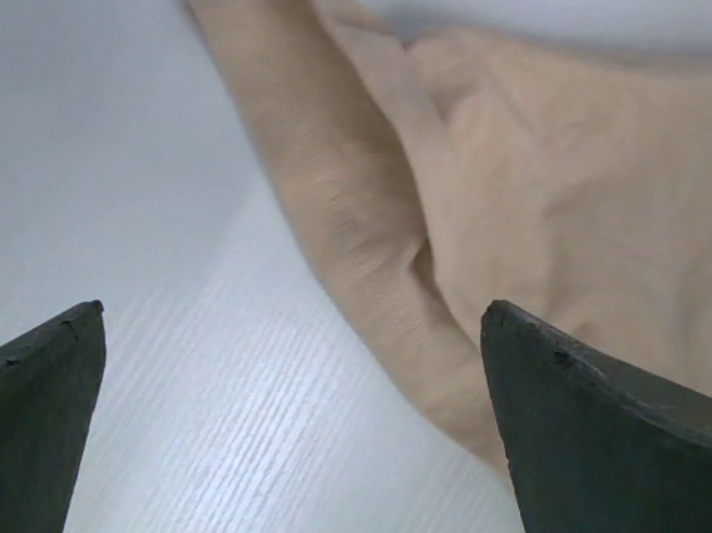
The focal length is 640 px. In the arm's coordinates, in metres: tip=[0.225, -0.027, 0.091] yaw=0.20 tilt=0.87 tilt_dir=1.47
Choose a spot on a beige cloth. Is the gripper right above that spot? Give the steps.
Beige cloth: at (672, 198)
Going straight down, the gripper lands at: (215, 282)
Gap right in the picture ≈ 0.218 m
Gap up in the picture ≈ 0.030 m
Picture right, in the arm's axes = (cos(yaw), sin(yaw)) = (cos(0.20), sin(0.20)) = (0.980, 0.199)
Picture up, in the arm's axes = (-sin(yaw), cos(yaw)) = (-0.199, 0.980)
Move = gap right * picture right + gap up * picture up = 0.218 * (0.980, 0.199) + 0.030 * (-0.199, 0.980) = (0.208, 0.073) m
Target = tip + move = (0.225, -0.027) + (0.208, 0.073) = (0.433, 0.046) m
Length of the move = sqrt(0.208^2 + 0.073^2) = 0.220 m
Lined up (within 0.02 m)? 0.220 >= 0.02, so no
